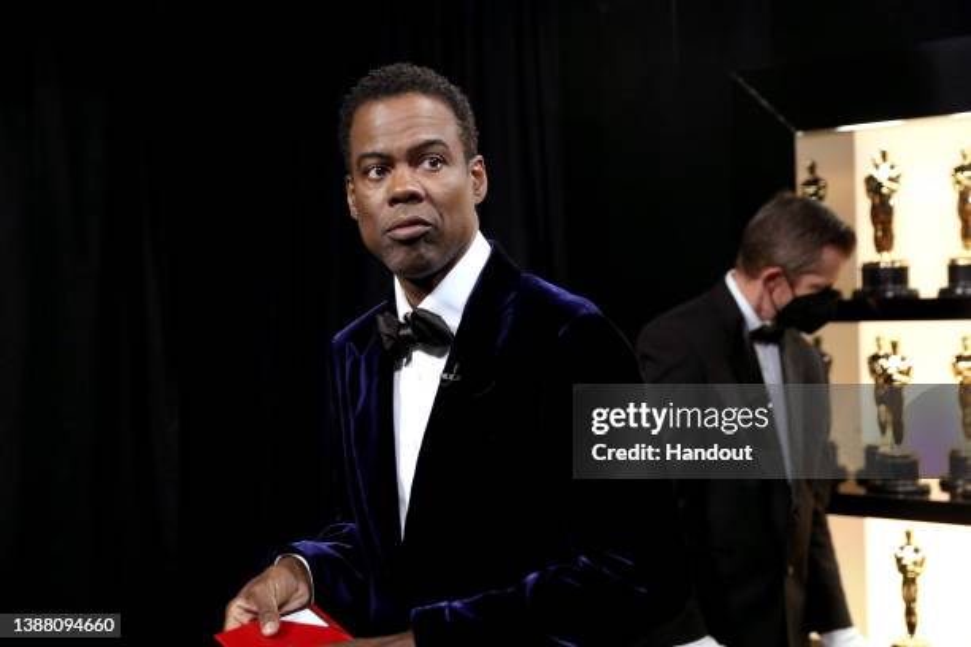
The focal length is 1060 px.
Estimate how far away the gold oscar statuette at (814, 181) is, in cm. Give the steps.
Endpoints: (816, 161), (804, 196)
Real size ≈ 10.3 cm
Size in pixels = √((816 − 804)² + (196 − 161)²) = 37 px
Depth = focal length × real size / size in pixels = 1060 × 10.3 / 37 = 295.1 cm
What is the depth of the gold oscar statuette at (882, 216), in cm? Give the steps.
Endpoints: (886, 150), (885, 298)
Real size ≈ 39.3 cm
Size in pixels = √((886 − 885)² + (298 − 150)²) = 148 px
Depth = focal length × real size / size in pixels = 1060 × 39.3 / 148 = 281.5 cm
